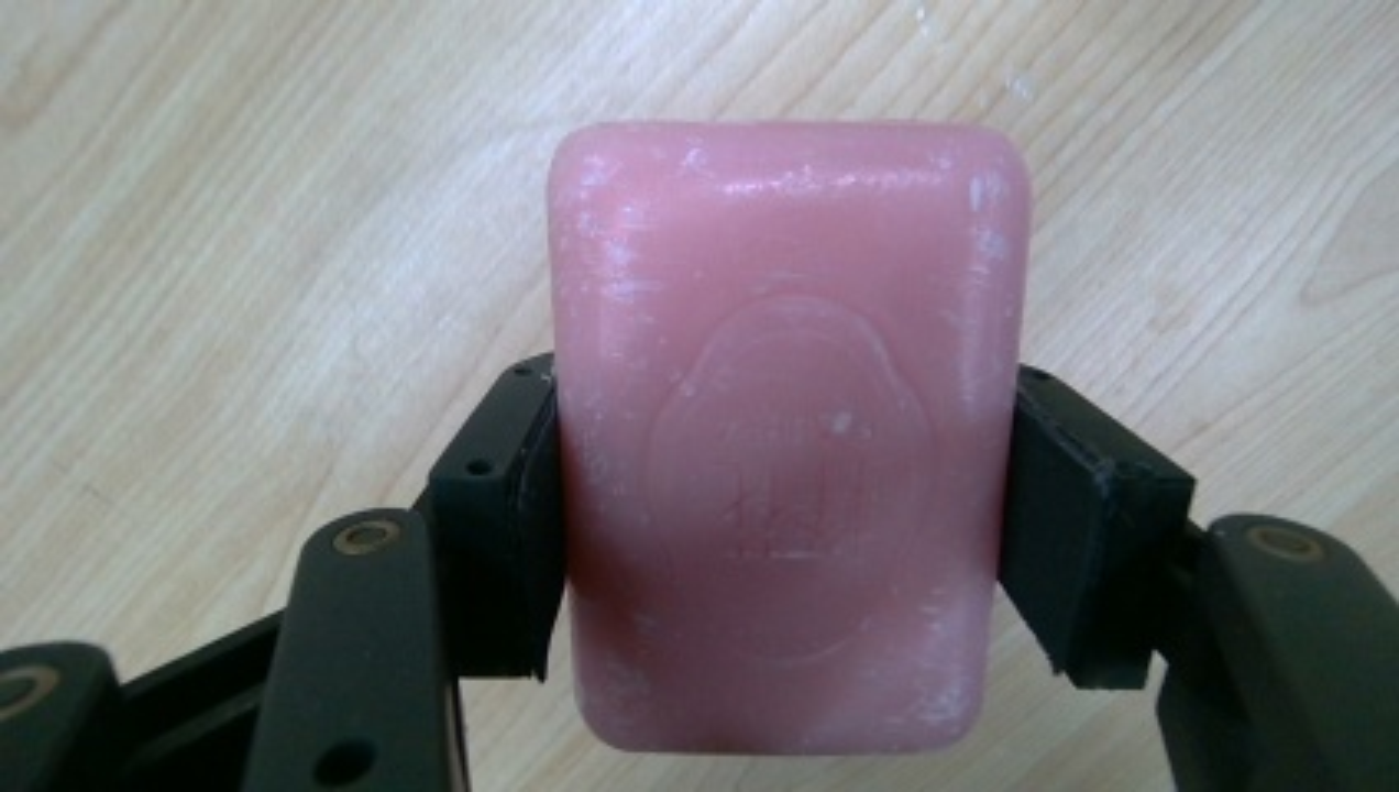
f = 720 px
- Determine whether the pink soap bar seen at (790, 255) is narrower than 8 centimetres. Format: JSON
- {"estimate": true}
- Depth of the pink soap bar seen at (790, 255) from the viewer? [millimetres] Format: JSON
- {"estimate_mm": 73}
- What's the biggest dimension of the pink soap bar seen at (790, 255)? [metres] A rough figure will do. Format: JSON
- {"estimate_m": 0.07}
